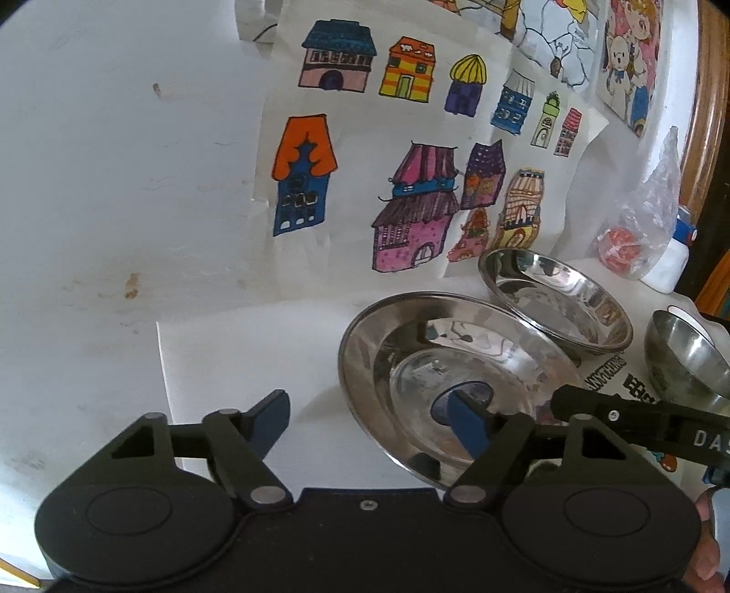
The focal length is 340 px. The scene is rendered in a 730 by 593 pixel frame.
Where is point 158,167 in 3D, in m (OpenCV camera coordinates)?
(-0.118, -0.082, 0.152)

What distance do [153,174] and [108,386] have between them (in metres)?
0.17

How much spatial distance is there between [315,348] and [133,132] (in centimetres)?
17.2

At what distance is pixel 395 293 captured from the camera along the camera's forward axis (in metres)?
0.28

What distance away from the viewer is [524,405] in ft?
0.61

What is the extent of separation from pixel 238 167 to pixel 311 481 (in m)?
0.17

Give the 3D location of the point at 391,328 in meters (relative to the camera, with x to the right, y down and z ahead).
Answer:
(0.014, 0.009, 0.210)

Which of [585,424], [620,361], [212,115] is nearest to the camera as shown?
[585,424]

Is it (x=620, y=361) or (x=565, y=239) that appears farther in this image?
(x=565, y=239)

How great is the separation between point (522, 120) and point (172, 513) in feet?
1.16

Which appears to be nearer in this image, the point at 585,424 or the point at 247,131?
the point at 585,424

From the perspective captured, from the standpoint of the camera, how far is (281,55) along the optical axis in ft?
0.48

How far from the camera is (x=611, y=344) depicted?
23.6 centimetres

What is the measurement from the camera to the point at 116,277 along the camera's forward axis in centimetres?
17.2

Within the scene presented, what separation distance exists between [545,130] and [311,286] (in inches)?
11.16

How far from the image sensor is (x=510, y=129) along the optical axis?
0.847ft

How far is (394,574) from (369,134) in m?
0.23

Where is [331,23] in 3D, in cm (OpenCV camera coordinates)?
(-2.2, -17.1, 14.5)

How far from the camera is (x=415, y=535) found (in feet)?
0.16

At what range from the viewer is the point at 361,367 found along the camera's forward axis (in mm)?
175

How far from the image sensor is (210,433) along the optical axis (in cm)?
8.2

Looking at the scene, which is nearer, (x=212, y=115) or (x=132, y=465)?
(x=132, y=465)

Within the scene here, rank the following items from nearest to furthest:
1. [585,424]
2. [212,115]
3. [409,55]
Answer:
1. [585,424]
2. [212,115]
3. [409,55]
